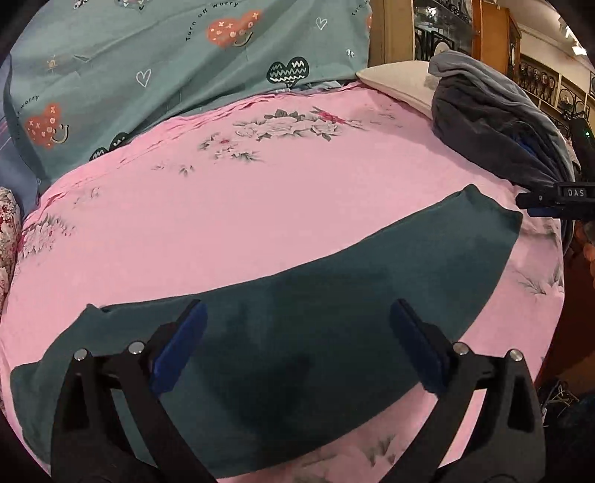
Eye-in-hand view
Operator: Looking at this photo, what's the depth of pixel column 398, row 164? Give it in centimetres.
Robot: 33.0 cm
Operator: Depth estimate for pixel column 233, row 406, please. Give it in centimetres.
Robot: 11.8 cm
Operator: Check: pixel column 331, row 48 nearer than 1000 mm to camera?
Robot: Yes
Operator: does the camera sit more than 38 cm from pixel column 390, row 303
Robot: No
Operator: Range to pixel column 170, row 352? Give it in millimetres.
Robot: 68 mm
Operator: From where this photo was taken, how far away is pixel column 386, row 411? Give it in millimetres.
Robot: 108 mm
